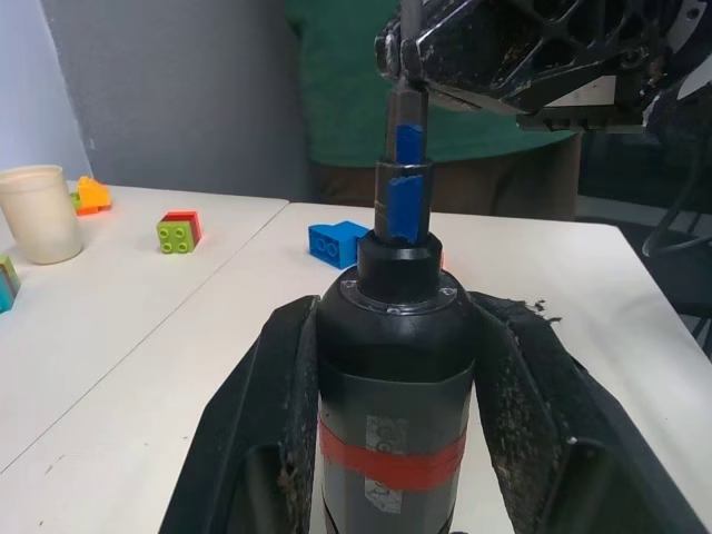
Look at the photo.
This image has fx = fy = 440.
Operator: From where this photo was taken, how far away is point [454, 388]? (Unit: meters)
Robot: Roughly 0.083 meters.
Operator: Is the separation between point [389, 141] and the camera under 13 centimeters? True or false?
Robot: true
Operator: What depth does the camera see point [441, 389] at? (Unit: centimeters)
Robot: I'd say 8.1 centimeters.
